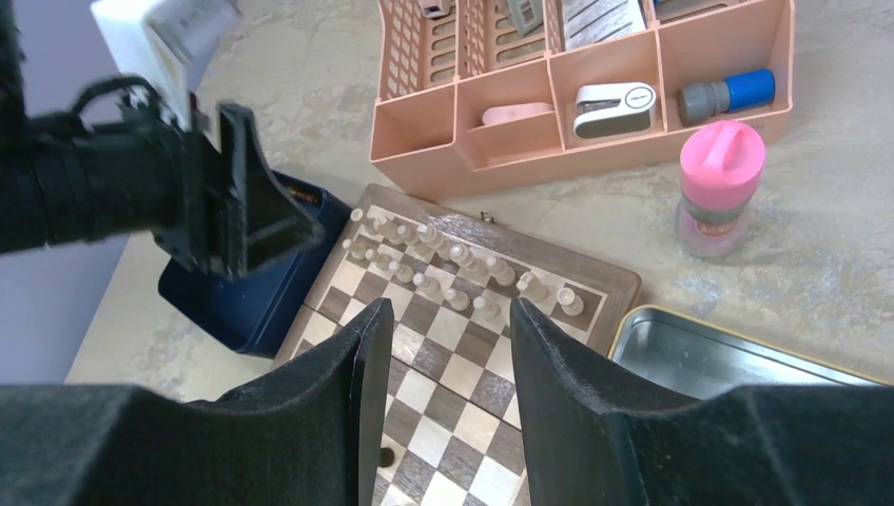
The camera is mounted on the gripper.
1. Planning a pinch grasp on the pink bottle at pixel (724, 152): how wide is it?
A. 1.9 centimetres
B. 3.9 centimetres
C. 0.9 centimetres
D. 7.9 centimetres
B
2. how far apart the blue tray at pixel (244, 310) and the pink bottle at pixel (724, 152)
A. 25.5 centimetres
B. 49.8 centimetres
B
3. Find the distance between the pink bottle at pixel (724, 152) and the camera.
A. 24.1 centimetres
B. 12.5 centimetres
A
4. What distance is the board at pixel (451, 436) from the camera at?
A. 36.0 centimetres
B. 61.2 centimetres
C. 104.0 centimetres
A
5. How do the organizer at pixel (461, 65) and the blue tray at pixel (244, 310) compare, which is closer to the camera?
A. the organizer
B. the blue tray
A
